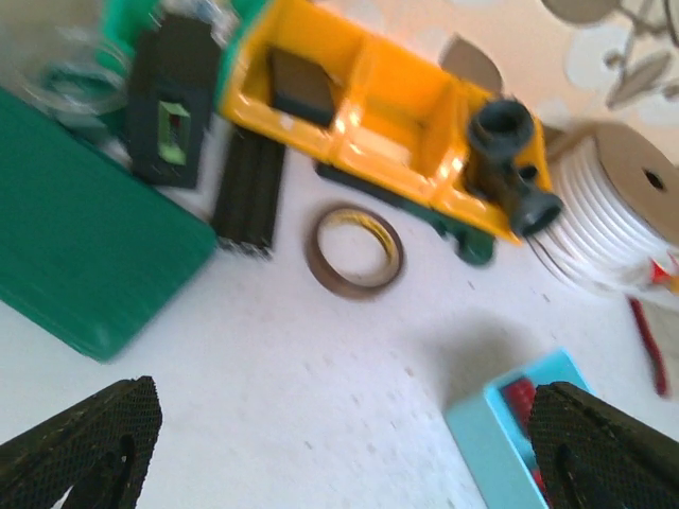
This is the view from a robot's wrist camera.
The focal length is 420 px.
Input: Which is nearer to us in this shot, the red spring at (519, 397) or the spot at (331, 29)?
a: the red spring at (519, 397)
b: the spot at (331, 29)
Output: a
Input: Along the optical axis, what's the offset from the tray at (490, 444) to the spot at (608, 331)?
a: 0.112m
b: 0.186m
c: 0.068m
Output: b
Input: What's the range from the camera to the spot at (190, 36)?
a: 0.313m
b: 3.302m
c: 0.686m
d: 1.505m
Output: a
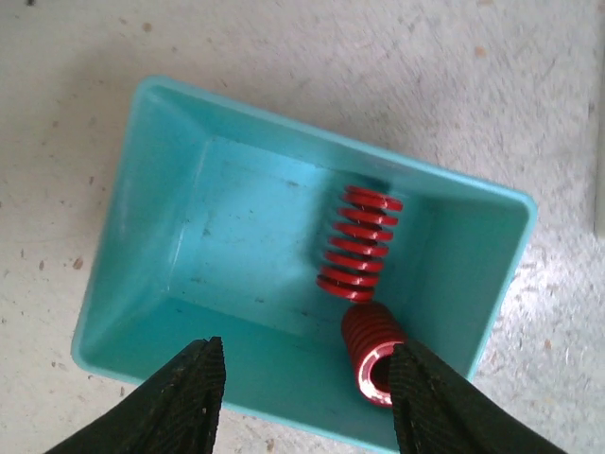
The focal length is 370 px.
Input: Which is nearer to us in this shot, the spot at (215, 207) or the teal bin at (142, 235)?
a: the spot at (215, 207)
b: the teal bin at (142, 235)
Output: b
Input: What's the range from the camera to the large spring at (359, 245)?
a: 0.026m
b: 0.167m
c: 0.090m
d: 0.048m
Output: b
